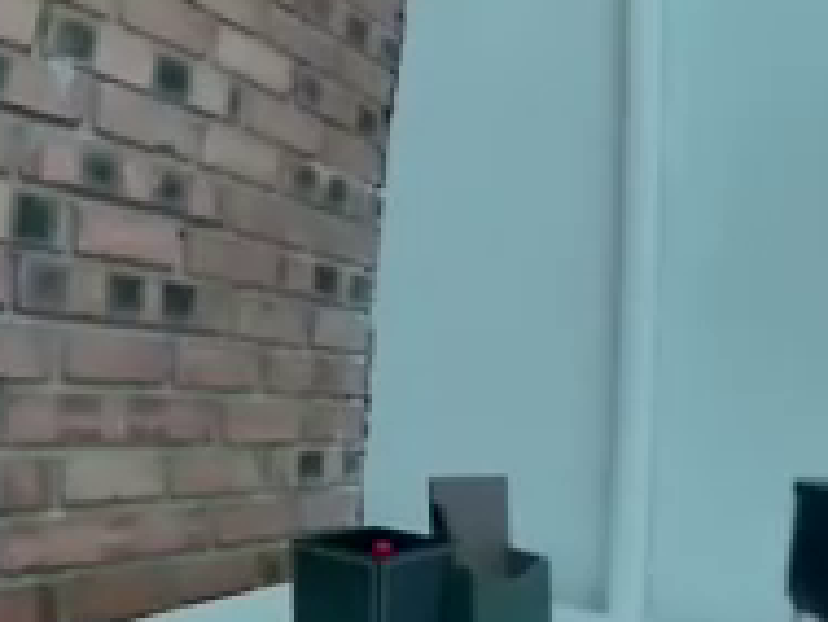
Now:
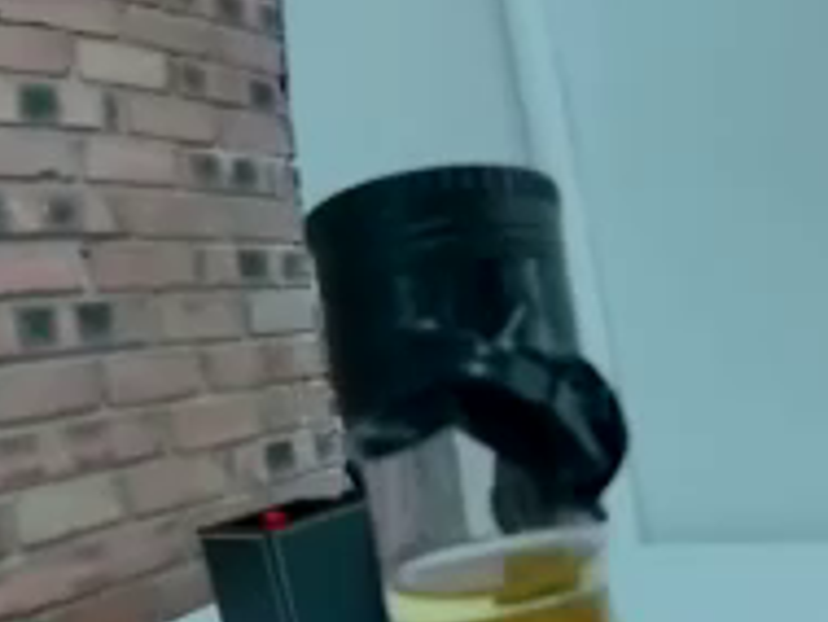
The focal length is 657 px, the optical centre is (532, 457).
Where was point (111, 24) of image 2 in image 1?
[253, 18]
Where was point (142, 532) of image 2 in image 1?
[174, 512]
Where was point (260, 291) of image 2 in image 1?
[327, 306]
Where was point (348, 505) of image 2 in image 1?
[435, 545]
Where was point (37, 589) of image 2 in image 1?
[67, 547]
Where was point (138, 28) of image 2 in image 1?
[275, 29]
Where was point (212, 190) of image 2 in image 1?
[305, 201]
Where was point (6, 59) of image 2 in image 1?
[152, 24]
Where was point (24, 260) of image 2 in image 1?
[126, 226]
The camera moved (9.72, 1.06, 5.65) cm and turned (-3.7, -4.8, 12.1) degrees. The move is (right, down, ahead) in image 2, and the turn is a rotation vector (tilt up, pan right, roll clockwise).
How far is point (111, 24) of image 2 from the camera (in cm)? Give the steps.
Same point in image 1: (253, 18)
Lens distortion: too large to triangulate
Depth ≈ 57.7 cm
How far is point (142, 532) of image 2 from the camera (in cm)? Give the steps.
Same point in image 1: (174, 512)
Lens distortion: too large to triangulate
Depth ≈ 62.0 cm
